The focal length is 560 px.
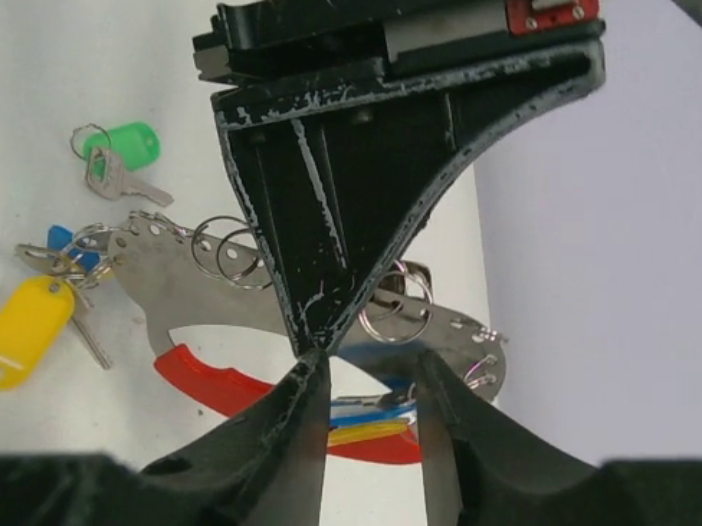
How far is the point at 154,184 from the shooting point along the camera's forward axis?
0.315 meters

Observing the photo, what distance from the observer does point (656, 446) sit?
59.1 centimetres

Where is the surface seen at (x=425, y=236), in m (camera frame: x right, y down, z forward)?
(0.081, -0.028, 0.606)

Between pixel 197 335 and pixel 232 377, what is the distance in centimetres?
9.8

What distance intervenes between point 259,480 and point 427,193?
102 millimetres

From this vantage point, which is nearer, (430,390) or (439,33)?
(430,390)

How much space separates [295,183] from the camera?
0.535 feet

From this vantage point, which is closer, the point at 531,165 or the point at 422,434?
the point at 422,434

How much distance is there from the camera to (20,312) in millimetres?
225

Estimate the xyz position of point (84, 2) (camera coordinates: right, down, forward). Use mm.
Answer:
(-139, -136, 305)

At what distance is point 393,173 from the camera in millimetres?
154

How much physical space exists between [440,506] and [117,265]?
0.166 m

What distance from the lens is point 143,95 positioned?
1.061ft

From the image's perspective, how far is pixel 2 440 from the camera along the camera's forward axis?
8.70 inches

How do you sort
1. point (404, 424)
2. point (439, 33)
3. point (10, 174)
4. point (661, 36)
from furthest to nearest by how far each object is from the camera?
1. point (661, 36)
2. point (10, 174)
3. point (404, 424)
4. point (439, 33)

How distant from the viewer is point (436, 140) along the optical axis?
0.484 ft

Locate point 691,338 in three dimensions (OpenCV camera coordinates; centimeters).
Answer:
(38.3, 8.5, 60.4)

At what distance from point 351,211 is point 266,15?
5.5 cm

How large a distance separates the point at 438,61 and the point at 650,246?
62.7cm

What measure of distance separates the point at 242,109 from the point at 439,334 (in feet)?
0.298

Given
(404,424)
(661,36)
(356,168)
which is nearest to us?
(356,168)

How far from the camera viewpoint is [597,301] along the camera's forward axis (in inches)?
26.54

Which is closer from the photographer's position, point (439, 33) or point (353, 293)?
point (439, 33)
